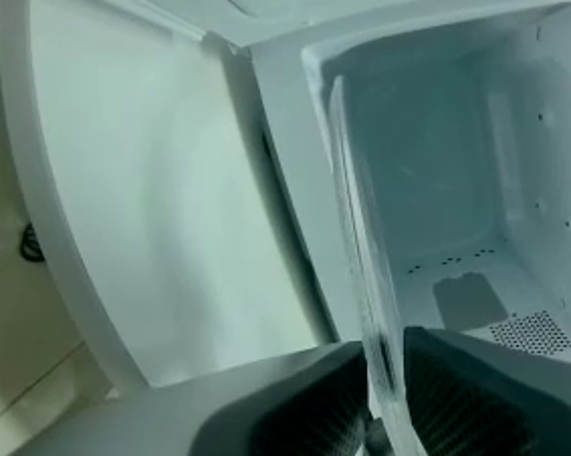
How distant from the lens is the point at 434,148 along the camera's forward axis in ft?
1.253

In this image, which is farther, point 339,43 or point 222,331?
point 339,43

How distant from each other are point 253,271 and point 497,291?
1.011 feet

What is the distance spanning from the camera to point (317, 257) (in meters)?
0.196

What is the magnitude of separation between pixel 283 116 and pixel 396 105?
10.81 inches

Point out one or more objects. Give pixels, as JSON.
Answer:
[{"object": "clear glass turntable plate", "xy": [366, 265]}]

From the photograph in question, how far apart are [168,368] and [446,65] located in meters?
0.425

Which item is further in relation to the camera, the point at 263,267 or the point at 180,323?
the point at 263,267

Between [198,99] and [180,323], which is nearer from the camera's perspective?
[180,323]

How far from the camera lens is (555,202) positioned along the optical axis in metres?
0.238

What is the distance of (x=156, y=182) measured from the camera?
0.115m

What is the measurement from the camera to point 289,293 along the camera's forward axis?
0.208 meters

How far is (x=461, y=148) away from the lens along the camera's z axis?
37.0cm

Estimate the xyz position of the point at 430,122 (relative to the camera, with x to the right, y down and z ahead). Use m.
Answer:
(0.195, -0.148, 0.370)

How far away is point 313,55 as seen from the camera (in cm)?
16.9

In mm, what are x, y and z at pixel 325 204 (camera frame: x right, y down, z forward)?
(24, -14, 182)

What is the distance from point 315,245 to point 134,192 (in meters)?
0.115

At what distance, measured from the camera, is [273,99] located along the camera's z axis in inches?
6.56
